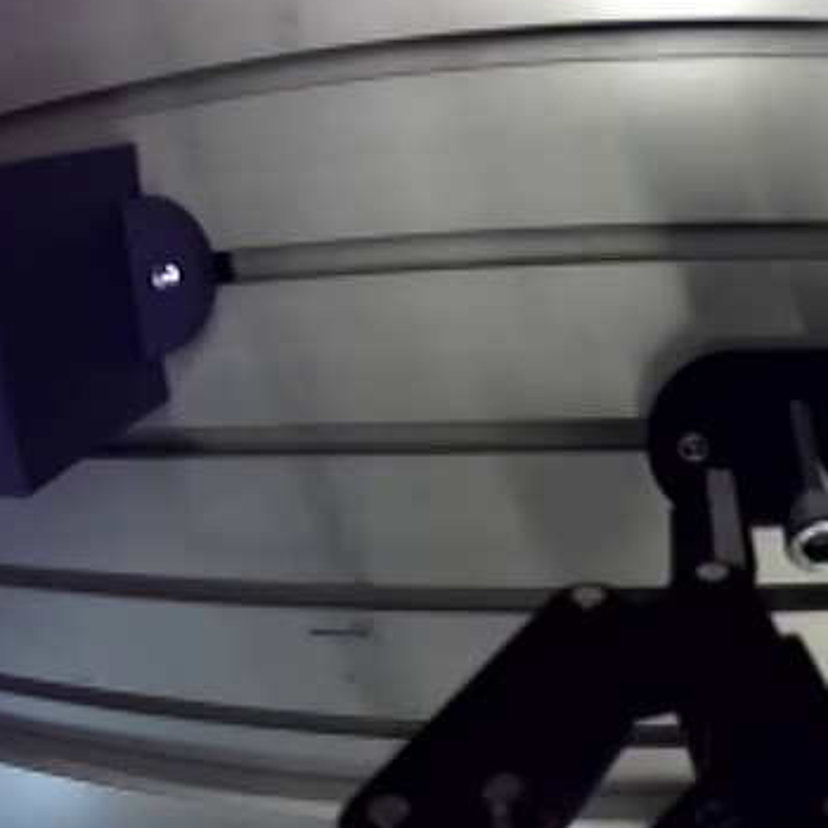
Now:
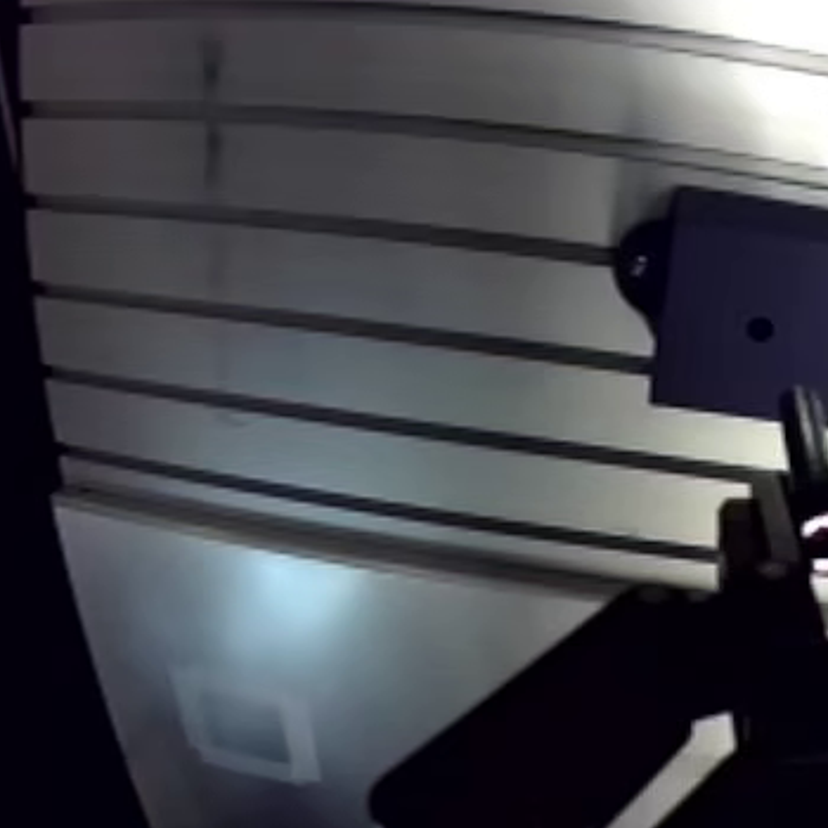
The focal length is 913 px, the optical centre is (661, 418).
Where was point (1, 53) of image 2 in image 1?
out of view
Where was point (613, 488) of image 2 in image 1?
[42, 620]
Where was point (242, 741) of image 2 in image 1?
out of view
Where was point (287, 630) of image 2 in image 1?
out of view
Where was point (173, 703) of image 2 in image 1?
out of view
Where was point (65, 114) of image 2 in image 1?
out of view
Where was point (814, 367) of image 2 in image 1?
out of view
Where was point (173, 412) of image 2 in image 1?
out of view
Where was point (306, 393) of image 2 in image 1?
out of view
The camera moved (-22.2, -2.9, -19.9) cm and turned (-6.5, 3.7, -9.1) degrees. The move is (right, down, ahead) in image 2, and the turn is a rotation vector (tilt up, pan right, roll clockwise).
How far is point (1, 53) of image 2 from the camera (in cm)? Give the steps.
Match in image 1: out of view, so can't triangulate
Depth by eye ≈ 35.1 cm
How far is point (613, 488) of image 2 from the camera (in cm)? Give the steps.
Match in image 1: (42, 620)
Lens distortion: too large to triangulate
Depth by eye ≈ 45.4 cm
